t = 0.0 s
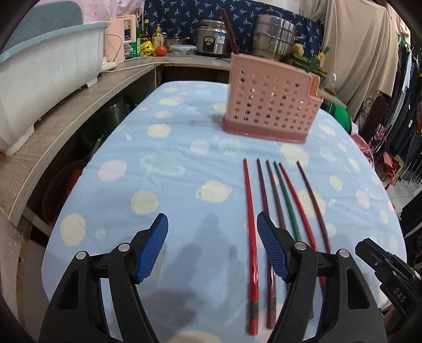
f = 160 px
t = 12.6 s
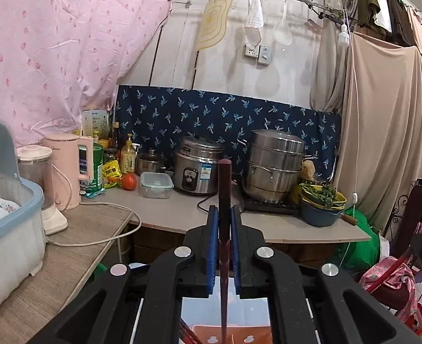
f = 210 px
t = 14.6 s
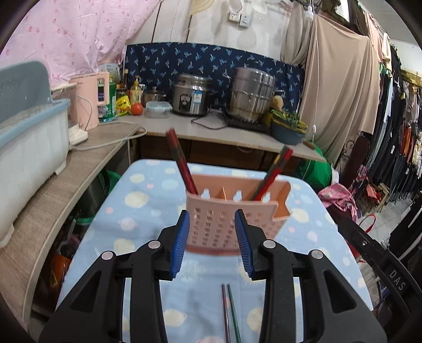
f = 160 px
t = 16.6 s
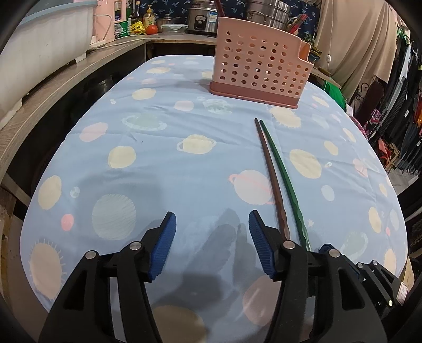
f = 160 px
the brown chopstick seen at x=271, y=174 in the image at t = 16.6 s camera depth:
6.8 inches
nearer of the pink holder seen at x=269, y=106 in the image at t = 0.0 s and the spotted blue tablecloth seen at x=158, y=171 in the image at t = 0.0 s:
The spotted blue tablecloth
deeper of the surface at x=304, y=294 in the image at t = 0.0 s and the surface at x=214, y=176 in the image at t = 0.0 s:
The surface at x=214, y=176 in the image at t = 0.0 s
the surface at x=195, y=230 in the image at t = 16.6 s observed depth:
5.1 inches
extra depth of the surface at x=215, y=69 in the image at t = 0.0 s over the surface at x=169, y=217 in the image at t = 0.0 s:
20.3 inches
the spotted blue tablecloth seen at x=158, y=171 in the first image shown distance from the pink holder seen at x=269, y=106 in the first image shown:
8.3 inches
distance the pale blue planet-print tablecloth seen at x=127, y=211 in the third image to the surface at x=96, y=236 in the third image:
4.0 inches
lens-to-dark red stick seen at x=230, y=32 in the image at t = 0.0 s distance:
6.9 inches
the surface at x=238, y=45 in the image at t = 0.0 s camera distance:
39.1 inches
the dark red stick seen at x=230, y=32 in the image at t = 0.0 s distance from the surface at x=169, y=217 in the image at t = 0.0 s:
10.7 inches
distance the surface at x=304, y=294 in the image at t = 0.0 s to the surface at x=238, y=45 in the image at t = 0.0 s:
56.4 inches
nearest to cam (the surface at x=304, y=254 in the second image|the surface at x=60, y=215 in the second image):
The surface at x=60, y=215 in the second image
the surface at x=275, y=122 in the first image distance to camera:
10.8 inches
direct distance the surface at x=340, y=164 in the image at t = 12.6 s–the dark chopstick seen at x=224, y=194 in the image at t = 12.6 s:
50.6 inches
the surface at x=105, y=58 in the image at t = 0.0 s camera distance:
16.0 inches
